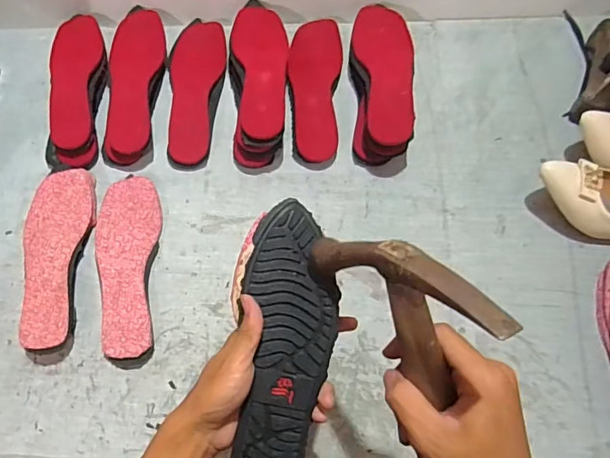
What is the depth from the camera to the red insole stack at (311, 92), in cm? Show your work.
Edges: (318, 19), (309, 165)
True size across the view ≈ 21.0 cm
Apparent size = sqrt((318 - 309)^2 + (165 - 19)^2) = 146 px
Focal length ≈ 490 px
Distance = focal length * true size / apparent size = 490 * 21.0 / 146 = 70.5 cm
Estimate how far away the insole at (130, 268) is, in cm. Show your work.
Edges: (132, 175), (118, 361)
True size across the view ≈ 24.2 cm
Apparent size = sqrt((132 - 118)^2 + (361 - 175)^2) = 187 px
Distance = focal length * true size / apparent size = 490 * 24.2 / 187 = 63.4 cm
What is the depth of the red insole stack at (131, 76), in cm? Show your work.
Edges: (143, 7), (125, 166)
True size across the view ≈ 23.1 cm
Apparent size = sqrt((143 - 125)^2 + (166 - 7)^2) = 160 px
Distance = focal length * true size / apparent size = 490 * 23.1 / 160 = 70.7 cm
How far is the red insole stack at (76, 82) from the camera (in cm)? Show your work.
Edges: (80, 14), (75, 168)
True size across the view ≈ 22.5 cm
Apparent size = sqrt((80 - 75)^2 + (168 - 14)^2) = 154 px
Distance = focal length * true size / apparent size = 490 * 22.5 / 154 = 71.6 cm
